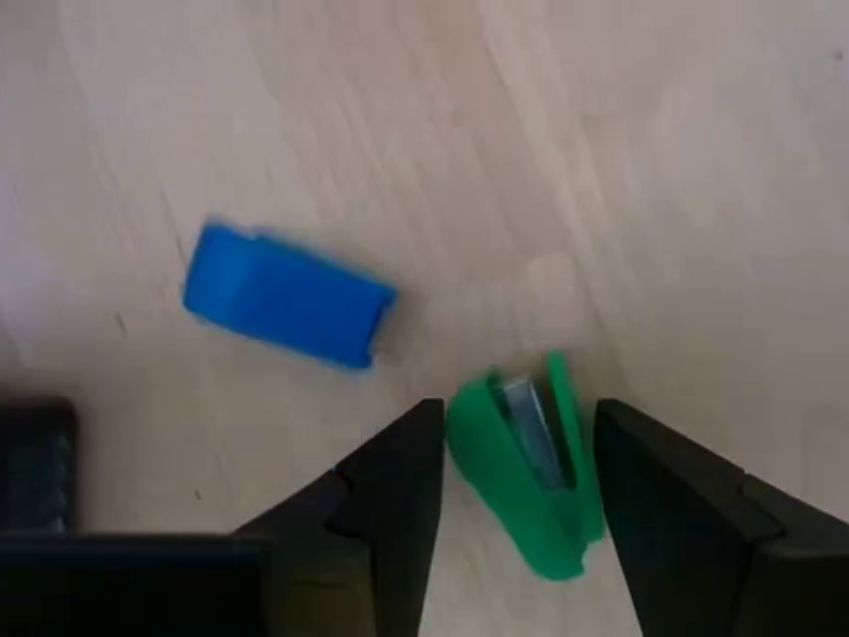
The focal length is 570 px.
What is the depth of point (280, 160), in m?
0.128
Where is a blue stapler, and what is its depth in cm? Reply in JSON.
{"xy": [287, 296], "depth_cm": 11.0}
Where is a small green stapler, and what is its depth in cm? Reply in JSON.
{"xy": [524, 478], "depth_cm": 11.0}
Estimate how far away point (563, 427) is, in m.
0.114
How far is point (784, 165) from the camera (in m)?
0.103
